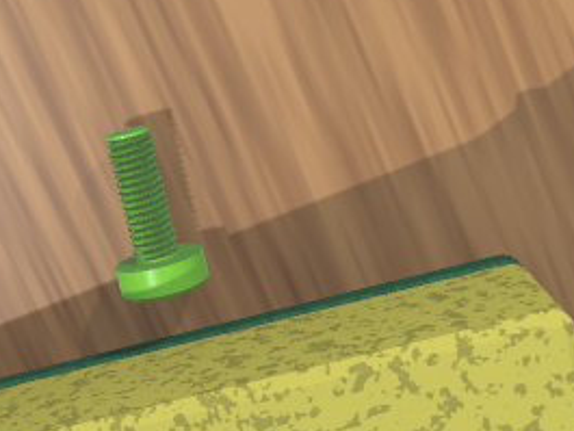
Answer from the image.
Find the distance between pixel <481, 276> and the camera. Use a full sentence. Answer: Judging by eye, pixel <481, 276> is 23.4 cm from the camera.
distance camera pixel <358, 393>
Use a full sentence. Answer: Seen from the camera, pixel <358, 393> lies at a depth of 20.8 cm.
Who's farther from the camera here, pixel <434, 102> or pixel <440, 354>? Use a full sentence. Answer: Between pixel <434, 102> and pixel <440, 354>, the greater distance from the camera belongs to pixel <434, 102>.
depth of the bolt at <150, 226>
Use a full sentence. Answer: The z-distance from the camera to the bolt at <150, 226> is 22.9 cm.
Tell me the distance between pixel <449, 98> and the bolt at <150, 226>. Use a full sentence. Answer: In the real scene, pixel <449, 98> and the bolt at <150, 226> are separated by 5.5 cm, point to point.
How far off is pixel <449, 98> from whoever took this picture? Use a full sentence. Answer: Along the camera's viewing axis, pixel <449, 98> is 23.9 cm out.
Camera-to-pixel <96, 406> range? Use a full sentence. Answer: From the lens, pixel <96, 406> is about 21.5 cm away.
